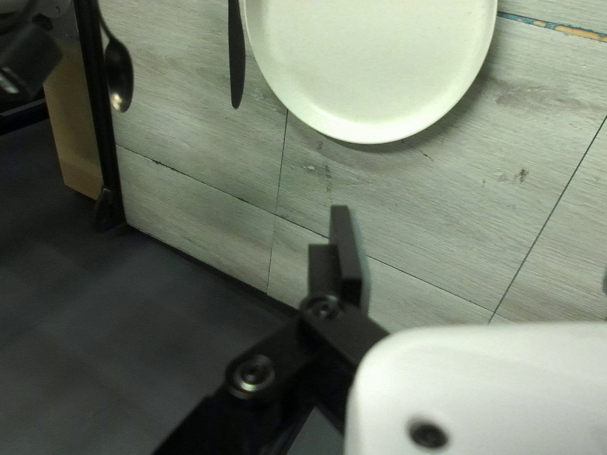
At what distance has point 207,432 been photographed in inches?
3.44

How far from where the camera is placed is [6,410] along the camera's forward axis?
0.600m

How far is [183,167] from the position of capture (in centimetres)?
69.2

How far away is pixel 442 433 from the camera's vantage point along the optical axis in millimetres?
66

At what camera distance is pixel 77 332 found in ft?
2.303

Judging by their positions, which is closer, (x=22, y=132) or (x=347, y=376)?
(x=347, y=376)

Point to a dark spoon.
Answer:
(119, 76)

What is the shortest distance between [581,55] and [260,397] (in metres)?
0.415

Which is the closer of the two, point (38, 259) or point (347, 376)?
point (347, 376)

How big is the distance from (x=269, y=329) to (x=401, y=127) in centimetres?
44.8

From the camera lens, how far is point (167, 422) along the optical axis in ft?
2.091

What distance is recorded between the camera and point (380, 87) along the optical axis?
47.4 centimetres

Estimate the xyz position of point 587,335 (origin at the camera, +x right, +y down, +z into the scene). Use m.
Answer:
(0.050, 0.019, 0.080)

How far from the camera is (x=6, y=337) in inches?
26.41

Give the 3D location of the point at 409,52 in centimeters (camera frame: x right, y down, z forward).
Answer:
(10.3, -17.0, 44.3)

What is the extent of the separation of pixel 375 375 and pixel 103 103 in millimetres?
726

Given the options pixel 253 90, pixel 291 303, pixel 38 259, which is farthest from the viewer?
pixel 38 259

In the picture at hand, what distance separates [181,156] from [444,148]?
0.390 m
